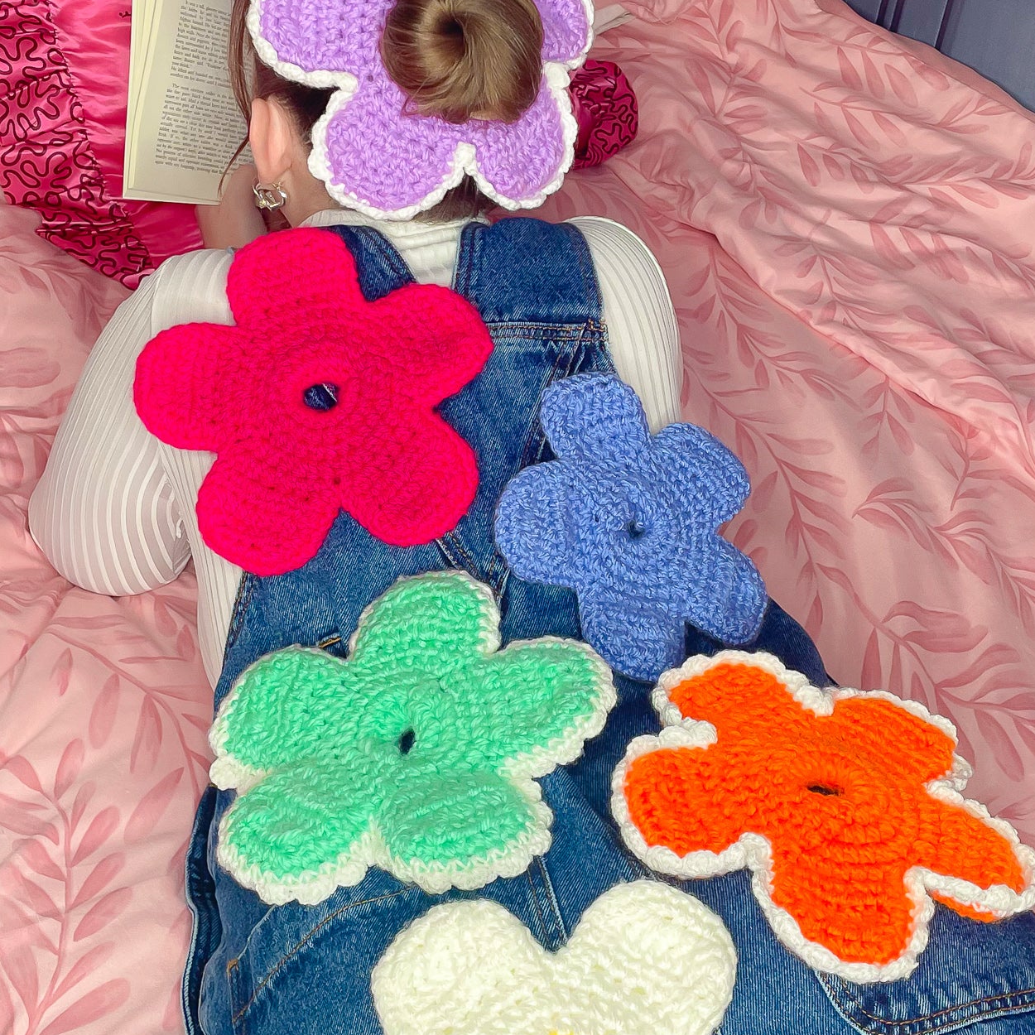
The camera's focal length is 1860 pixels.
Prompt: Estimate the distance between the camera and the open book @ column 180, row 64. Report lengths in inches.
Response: ~46.8 in

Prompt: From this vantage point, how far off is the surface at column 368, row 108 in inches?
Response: ~38.5 in

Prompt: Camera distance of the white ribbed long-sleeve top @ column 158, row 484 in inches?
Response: ~41.0 in

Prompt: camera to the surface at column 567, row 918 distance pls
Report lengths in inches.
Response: ~33.3 in

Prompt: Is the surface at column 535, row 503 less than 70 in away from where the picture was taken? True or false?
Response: true

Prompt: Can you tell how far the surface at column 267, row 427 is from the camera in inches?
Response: ~37.0 in

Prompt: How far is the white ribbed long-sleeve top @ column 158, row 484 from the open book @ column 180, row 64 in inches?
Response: ~12.4 in

